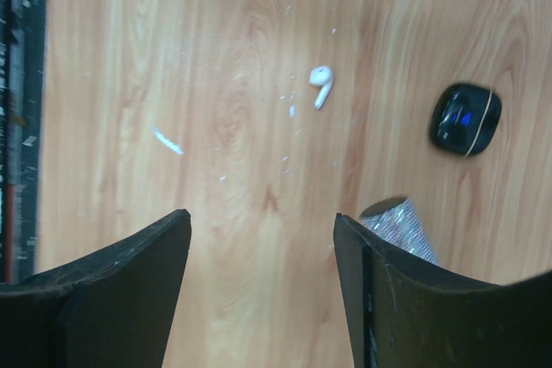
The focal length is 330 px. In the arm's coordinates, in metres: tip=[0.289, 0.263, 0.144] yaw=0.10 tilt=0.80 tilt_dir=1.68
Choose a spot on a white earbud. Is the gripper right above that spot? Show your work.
White earbud: pixel (320, 80)
Where the gripper would land: (269, 192)
Error right in the picture ≈ 0.041 m
Error up in the picture ≈ 0.088 m
Picture right, in the arm's axes = (cos(yaw), sin(yaw)) = (cos(0.10), sin(0.10)) = (0.995, 0.100)
Picture up, in the arm's axes = (-sin(yaw), cos(yaw)) = (-0.100, 0.995)
Move = error right × picture right + error up × picture up = 0.041 × (0.995, 0.100) + 0.088 × (-0.100, 0.995) = (0.032, 0.092) m
New position = tip + move = (0.289, 0.263) + (0.032, 0.092) = (0.321, 0.355) m
Length of the move = √(0.032² + 0.092²) = 0.097 m
Lined up (within 0.02 m)? 0.097 ≥ 0.02, so no
